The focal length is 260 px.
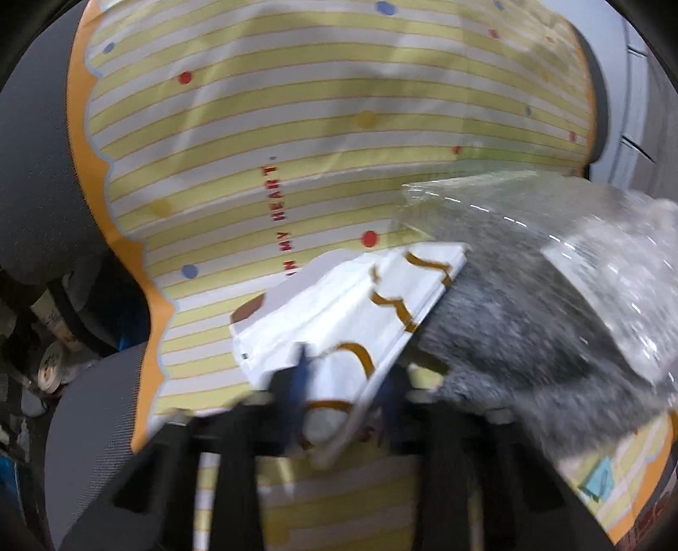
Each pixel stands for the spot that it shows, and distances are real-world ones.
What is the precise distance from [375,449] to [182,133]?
0.216 m

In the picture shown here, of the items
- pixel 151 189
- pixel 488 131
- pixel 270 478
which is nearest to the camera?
pixel 270 478

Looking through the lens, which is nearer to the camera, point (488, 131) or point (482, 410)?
point (482, 410)

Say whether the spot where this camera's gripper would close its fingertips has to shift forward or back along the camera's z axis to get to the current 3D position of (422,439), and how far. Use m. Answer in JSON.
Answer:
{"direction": "back", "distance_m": 0.066}

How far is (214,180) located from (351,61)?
122 mm

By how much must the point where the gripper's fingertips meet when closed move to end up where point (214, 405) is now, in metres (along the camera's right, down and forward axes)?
(-0.078, 0.041, 0.009)

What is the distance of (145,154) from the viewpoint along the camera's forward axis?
4.79 inches

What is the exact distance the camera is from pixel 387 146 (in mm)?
170

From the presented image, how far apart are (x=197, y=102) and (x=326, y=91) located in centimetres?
8.3

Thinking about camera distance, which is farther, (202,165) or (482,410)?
(202,165)

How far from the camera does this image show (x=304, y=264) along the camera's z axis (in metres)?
0.224

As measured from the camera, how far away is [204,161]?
0.142m

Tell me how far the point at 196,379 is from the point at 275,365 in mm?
62

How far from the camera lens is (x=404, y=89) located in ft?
0.459

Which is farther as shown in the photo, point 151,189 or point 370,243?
point 370,243

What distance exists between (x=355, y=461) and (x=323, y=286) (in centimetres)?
12.1

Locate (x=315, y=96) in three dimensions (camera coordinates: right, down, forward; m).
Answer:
(-0.015, -0.122, 0.135)

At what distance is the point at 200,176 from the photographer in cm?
14.8

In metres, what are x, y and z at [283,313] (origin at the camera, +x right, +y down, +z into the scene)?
(-0.039, 0.019, 0.182)

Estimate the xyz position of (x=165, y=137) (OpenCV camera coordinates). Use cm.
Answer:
(-11.2, -9.6, 12.1)

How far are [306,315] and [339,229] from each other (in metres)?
0.080

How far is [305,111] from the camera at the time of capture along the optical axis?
14.1 centimetres

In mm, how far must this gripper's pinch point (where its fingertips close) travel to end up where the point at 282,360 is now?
42

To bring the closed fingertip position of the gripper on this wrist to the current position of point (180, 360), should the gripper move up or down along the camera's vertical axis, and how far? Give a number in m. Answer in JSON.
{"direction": "down", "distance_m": 0.021}

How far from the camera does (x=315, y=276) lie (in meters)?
0.204

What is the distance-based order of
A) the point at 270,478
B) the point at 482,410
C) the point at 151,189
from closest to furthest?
the point at 482,410
the point at 270,478
the point at 151,189

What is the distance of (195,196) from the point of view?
155 millimetres
